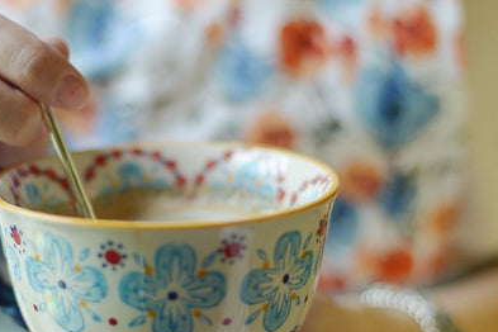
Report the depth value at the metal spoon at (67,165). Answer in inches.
That's 12.3 inches.

